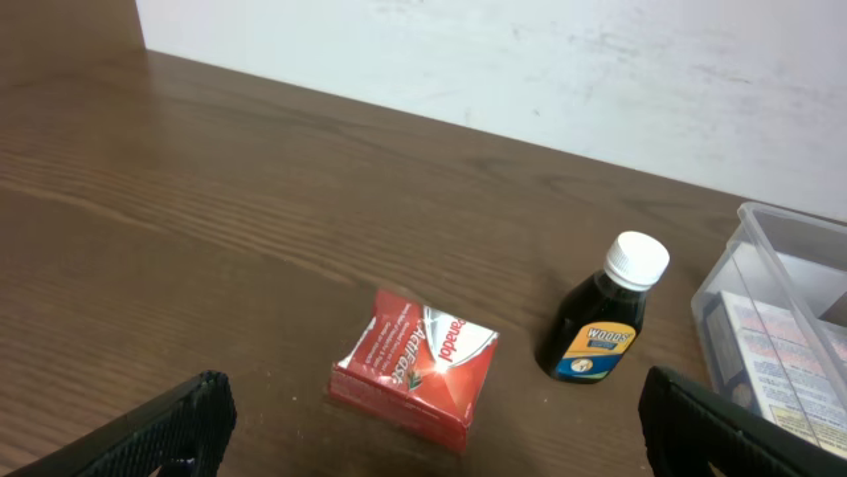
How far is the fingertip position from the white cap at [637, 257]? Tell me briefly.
My estimate: 182 mm.
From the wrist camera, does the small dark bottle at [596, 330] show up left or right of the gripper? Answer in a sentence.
Pretty sure it's right.
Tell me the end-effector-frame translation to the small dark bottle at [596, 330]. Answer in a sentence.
Shift 104 mm right, 93 mm down and 141 mm forward.
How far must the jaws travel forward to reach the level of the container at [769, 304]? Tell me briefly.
171 mm.
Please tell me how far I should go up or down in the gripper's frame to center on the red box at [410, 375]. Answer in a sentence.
The TCP, moving up or down in the tool frame to center on the red box at [410, 375], needs to go 103 mm down.
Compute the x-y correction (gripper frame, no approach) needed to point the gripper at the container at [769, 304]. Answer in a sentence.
To center the container at [769, 304] on the tool axis, the gripper moves 235 mm right and 95 mm down.
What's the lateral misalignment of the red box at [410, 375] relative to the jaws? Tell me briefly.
For the red box at [410, 375]: 8 mm left.
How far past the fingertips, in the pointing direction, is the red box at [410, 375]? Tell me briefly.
Estimated 113 mm.
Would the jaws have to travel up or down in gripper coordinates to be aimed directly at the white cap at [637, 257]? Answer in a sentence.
To aim directly at the white cap at [637, 257], the end effector must shift, in its own frame, down.
